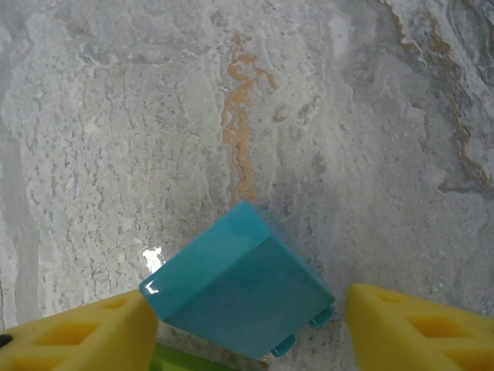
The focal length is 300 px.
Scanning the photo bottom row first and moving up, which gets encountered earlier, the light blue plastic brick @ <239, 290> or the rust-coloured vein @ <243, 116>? the light blue plastic brick
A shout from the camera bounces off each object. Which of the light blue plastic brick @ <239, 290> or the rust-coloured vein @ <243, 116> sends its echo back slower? the rust-coloured vein
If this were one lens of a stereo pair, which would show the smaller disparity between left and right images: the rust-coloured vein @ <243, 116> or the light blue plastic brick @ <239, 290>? the rust-coloured vein
